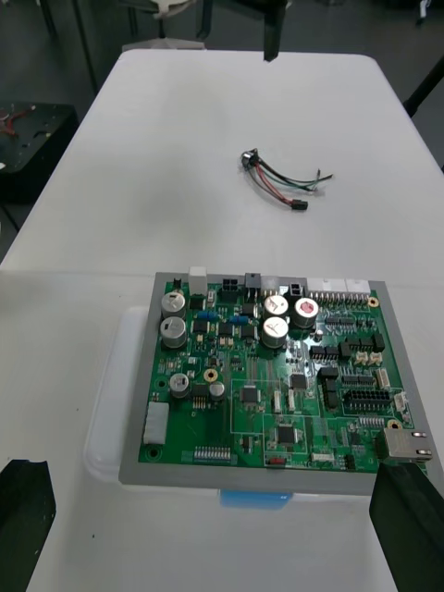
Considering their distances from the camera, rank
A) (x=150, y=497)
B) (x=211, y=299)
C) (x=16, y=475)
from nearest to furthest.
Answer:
(x=16, y=475) < (x=211, y=299) < (x=150, y=497)

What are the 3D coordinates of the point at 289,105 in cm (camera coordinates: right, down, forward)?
(16.6, -44.1, 83.3)

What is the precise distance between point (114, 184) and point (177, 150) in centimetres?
15.4

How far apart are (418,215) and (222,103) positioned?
0.512 m

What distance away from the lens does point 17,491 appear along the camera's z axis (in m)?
0.082

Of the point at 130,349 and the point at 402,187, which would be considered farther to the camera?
the point at 402,187

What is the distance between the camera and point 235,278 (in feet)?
0.936

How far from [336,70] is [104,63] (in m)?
2.604

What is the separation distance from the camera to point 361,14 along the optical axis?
384.3 cm

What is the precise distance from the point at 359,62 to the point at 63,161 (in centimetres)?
86.8

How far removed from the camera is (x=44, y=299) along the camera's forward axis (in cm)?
46.4

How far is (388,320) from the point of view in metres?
0.279

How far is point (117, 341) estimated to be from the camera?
0.308 meters

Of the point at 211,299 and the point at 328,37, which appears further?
the point at 328,37

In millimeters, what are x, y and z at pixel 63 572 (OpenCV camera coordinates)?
(-127, 227, 297)

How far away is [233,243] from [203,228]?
0.056m

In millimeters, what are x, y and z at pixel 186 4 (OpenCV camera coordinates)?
(-219, -2102, 2576)

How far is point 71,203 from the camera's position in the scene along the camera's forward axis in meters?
0.595

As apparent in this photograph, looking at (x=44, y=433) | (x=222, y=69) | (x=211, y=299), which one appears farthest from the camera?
(x=222, y=69)

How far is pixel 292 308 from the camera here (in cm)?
28.3

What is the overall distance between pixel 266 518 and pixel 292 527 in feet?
0.077

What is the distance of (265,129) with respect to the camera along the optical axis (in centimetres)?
76.1
